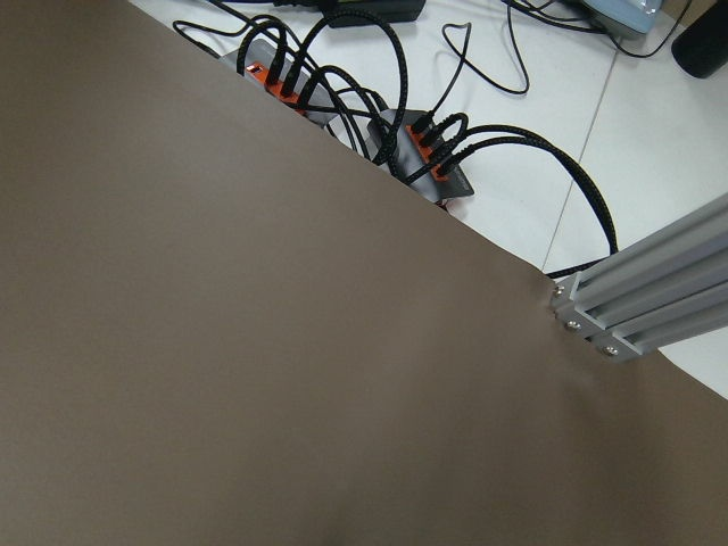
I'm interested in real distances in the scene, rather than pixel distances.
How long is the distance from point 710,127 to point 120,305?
74.2 cm

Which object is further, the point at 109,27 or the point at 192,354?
the point at 109,27

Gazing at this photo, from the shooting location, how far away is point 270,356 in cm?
29.4

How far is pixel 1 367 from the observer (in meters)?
0.25

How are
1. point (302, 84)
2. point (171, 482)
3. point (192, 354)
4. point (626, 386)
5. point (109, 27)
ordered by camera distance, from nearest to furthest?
point (171, 482) < point (192, 354) < point (109, 27) < point (626, 386) < point (302, 84)

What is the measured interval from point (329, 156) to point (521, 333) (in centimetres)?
17.9

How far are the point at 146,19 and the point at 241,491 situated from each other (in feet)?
1.00

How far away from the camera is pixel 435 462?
0.994ft

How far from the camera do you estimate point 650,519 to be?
0.34 meters

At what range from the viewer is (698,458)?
374 millimetres

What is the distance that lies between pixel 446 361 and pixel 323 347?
8.0 centimetres

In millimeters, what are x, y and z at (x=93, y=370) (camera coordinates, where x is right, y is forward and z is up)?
(-134, 261, -46)

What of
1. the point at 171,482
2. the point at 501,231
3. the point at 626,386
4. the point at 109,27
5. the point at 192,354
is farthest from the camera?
the point at 501,231

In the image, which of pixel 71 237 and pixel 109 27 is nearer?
pixel 71 237

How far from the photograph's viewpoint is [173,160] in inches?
12.65

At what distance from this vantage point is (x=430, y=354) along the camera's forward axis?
1.084 feet

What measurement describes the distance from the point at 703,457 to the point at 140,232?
40.6cm

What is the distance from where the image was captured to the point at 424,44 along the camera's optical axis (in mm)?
556

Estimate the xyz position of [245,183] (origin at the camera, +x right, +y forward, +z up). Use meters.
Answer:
(-0.075, 0.332, 0.058)

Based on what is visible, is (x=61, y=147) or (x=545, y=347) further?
(x=545, y=347)

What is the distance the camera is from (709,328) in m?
0.32

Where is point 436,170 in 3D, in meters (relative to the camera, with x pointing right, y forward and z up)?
(0.062, 0.457, 0.092)

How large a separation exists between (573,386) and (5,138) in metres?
0.38
